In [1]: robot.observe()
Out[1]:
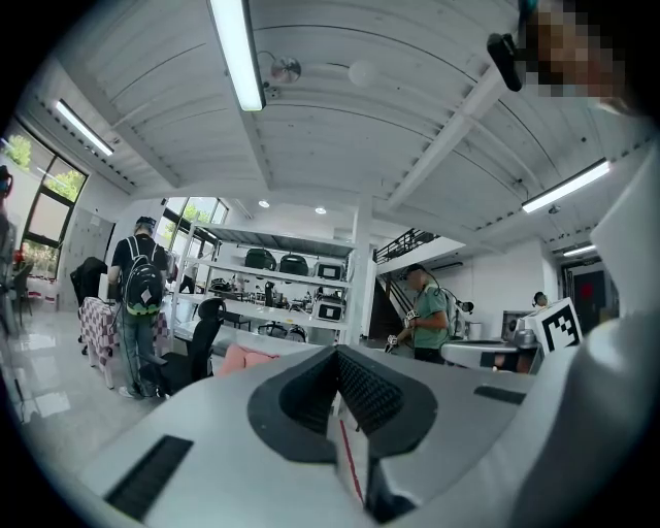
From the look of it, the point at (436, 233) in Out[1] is 2.50 meters from the camera.
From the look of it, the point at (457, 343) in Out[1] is 0.17 meters from the camera.
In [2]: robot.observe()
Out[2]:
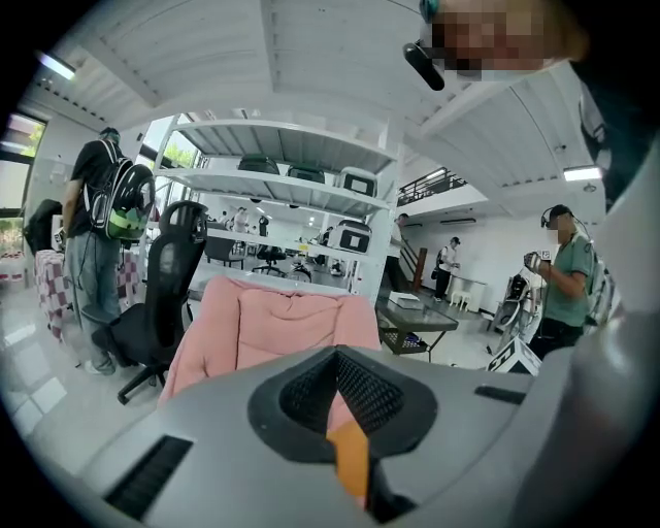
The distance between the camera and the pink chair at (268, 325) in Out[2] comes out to 0.50 meters.
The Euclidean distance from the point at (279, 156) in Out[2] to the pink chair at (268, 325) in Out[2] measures 1.56 meters.
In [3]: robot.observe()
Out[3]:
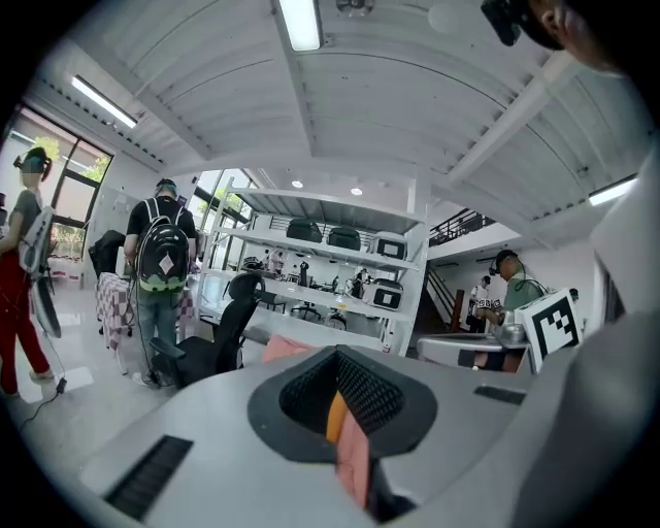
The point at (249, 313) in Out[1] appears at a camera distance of 1.39 meters.
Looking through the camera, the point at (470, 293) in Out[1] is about 3.24 meters away.
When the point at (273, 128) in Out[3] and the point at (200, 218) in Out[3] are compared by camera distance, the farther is the point at (200, 218) in Out[3].
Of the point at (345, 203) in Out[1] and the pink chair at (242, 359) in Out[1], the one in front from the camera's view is the pink chair at (242, 359) in Out[1].
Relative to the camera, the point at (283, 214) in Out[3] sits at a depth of 1.88 meters.
